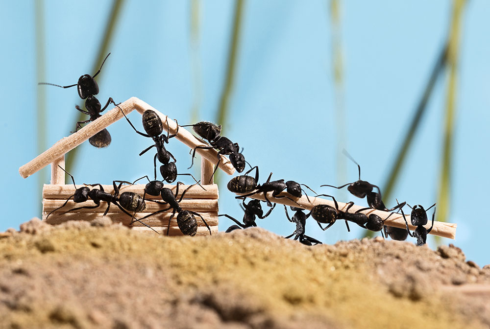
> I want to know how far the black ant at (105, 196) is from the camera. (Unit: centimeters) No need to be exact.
Roughly 9cm.
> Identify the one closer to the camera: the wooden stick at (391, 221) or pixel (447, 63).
The wooden stick at (391, 221).
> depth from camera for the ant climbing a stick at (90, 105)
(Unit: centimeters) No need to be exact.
Roughly 11cm.
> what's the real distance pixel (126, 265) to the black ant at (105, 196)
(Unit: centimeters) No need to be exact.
Roughly 3cm.
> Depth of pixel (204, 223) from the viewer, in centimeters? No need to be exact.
Roughly 9cm.
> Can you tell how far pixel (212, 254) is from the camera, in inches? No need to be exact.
Roughly 3in.
